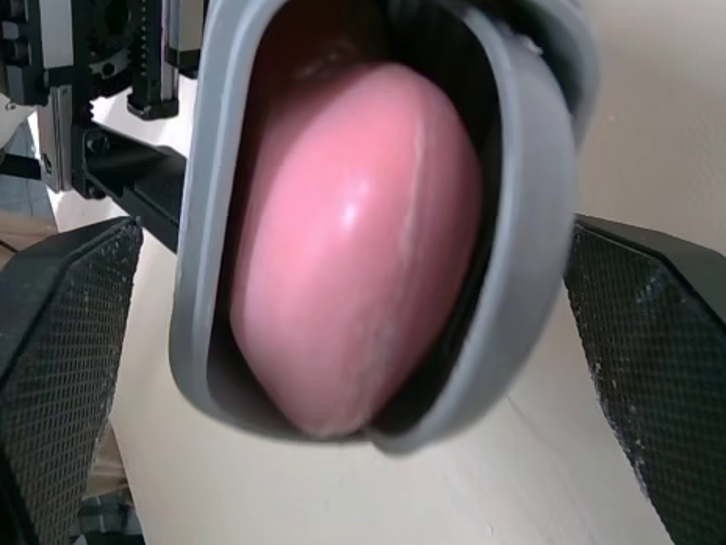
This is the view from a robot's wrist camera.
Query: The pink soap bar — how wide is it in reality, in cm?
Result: 2.6
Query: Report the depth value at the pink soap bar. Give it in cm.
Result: 5.7
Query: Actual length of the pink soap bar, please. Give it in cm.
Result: 4.0
